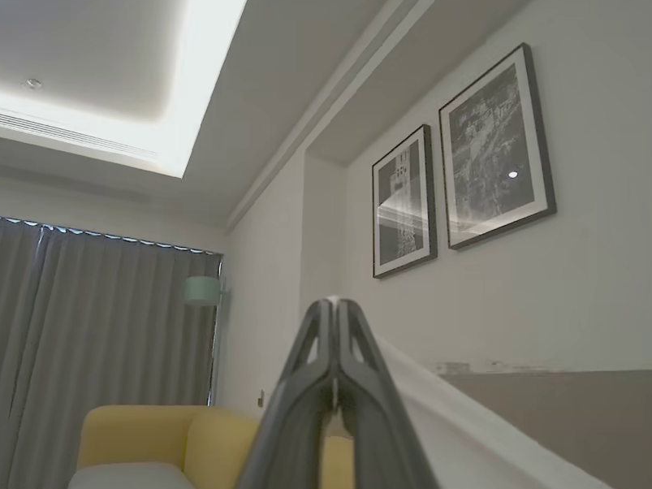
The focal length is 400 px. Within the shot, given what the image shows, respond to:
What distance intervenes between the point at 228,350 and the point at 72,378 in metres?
1.229

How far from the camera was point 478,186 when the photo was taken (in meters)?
1.407

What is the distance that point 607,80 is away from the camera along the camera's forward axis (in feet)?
3.566

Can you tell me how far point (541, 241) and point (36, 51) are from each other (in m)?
2.699

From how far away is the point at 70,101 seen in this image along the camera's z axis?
2629mm

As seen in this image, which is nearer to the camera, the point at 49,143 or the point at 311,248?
the point at 311,248

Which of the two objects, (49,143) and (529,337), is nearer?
(529,337)

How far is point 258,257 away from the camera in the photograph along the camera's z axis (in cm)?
283.9

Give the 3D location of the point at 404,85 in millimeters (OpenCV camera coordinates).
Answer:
(349, -701, 1812)

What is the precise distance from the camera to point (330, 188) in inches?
91.92

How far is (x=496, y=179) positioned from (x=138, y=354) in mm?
3123

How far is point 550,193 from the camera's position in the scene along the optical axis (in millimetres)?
1154

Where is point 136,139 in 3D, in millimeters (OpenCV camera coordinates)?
(-1381, -762, 2950)

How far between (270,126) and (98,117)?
1.252 meters

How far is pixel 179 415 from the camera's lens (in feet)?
8.242

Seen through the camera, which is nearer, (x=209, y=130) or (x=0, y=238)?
(x=209, y=130)

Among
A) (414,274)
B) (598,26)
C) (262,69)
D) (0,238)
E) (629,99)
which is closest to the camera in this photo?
(629,99)

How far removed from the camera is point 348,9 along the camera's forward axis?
1.745 m

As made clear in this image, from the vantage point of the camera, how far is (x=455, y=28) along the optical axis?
5.029 ft

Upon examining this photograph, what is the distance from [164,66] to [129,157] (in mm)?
906

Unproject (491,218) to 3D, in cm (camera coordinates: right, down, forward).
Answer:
(55.3, -8.5, 132.8)

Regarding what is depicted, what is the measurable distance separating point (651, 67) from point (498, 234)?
577 mm

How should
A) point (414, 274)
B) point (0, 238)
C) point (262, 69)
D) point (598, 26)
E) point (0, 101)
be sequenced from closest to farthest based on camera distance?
point (598, 26) → point (414, 274) → point (262, 69) → point (0, 101) → point (0, 238)
